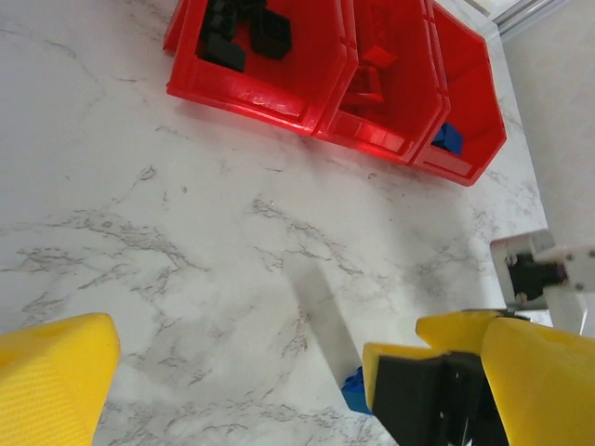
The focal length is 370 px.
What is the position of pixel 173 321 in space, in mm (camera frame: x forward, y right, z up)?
(235, -80, -65)

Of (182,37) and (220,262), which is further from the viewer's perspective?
(220,262)

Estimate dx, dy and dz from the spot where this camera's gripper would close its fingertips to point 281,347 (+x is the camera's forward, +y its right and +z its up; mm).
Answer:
(178, -12, -66)

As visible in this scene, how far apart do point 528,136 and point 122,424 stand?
0.77 meters

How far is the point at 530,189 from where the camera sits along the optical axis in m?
0.61

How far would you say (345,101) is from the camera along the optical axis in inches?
13.95

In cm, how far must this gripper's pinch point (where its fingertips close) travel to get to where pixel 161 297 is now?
16.6

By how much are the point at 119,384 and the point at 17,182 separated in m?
0.13

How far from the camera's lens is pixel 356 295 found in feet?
1.08

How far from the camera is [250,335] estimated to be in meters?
0.26

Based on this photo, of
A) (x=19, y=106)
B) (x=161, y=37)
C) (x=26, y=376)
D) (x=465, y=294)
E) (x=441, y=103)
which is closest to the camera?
(x=26, y=376)

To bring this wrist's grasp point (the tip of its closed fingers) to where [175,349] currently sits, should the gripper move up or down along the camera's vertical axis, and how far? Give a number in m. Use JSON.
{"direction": "down", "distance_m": 0.052}

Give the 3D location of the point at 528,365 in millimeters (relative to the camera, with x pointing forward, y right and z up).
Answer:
(77, 50, -31)

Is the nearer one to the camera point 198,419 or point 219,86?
point 198,419

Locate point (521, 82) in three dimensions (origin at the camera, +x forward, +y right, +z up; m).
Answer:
(0.715, 0.446, 0.276)

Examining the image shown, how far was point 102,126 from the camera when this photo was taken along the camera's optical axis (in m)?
0.24

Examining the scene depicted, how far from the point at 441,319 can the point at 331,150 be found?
18.2cm

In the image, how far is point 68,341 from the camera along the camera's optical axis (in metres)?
0.08

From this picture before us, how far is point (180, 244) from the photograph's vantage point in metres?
0.25

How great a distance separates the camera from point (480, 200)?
0.50 meters

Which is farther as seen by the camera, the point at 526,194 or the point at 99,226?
the point at 526,194

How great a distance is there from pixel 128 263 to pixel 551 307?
9.58 inches

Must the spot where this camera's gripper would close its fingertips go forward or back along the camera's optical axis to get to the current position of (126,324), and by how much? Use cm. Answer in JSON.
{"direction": "forward", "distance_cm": 12.4}

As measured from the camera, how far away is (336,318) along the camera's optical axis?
1.015 feet

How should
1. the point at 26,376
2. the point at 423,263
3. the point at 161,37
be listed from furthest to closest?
the point at 423,263, the point at 161,37, the point at 26,376

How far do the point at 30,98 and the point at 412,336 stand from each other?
362 millimetres

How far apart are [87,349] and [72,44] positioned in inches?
9.48
